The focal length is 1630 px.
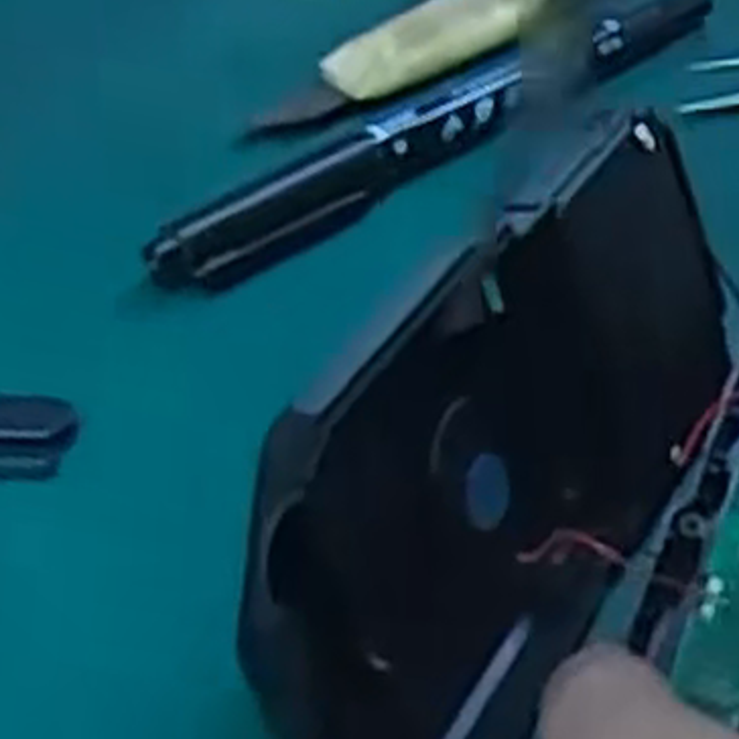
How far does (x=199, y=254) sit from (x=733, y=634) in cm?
11.2

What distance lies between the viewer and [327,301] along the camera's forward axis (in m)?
0.29

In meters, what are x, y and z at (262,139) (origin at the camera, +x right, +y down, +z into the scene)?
(-0.021, -0.044, 0.314)

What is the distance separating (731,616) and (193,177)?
137 mm

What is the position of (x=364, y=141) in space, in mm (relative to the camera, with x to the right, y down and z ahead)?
(-1, -42, 299)

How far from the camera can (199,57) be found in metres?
0.33

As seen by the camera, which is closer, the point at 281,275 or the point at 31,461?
the point at 31,461

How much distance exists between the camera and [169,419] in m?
0.27

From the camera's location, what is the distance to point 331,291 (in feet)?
0.95

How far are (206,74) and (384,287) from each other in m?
0.07

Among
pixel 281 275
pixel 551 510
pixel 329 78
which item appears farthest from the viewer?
pixel 329 78

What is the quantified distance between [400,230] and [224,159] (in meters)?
0.04

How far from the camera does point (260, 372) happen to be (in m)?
0.28

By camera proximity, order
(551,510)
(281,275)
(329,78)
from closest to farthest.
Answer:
(551,510) < (281,275) < (329,78)

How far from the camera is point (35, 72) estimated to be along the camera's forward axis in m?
0.33

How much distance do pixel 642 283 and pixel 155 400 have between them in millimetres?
84

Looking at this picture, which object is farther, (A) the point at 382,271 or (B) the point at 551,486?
(A) the point at 382,271

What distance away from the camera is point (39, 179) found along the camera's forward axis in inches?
12.12

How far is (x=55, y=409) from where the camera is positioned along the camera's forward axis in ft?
0.87

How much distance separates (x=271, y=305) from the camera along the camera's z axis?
288 mm

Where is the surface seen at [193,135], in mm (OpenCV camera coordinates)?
(-34, -46, 317)

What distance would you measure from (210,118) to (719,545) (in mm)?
140
